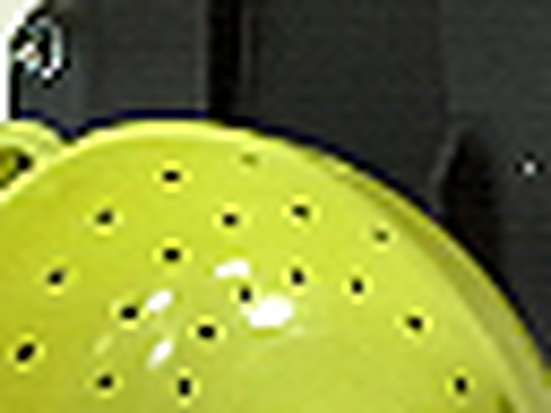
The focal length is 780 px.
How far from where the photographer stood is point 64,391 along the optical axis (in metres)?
0.157

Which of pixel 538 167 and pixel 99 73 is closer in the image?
pixel 538 167

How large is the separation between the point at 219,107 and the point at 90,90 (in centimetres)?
13.0

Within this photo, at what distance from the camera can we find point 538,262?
0.418 m

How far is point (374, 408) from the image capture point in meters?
0.141

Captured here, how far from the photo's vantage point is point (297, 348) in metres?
0.148

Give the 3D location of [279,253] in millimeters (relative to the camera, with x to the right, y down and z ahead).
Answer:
(1, 8, 145)

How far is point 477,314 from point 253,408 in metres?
0.046

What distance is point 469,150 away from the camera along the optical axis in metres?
0.449

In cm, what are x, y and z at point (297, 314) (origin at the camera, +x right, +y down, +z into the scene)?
(0.4, 2.0, 14.7)

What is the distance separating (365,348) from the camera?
14.1 cm

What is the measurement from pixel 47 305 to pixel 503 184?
1.083ft

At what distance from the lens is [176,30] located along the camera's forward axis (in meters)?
0.617

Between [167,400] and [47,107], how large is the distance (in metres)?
0.579

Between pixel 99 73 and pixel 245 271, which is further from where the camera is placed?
pixel 99 73

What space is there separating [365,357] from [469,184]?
0.322 m

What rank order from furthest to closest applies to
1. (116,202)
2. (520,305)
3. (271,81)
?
(271,81) → (520,305) → (116,202)

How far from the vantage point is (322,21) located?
1.916 ft

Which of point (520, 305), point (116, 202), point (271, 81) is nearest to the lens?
point (116, 202)

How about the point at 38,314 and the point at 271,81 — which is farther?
the point at 271,81

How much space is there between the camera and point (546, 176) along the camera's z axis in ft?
1.382

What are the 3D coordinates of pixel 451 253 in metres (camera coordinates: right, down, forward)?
(0.031, 0.008, 0.135)

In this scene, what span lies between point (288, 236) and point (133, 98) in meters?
0.516
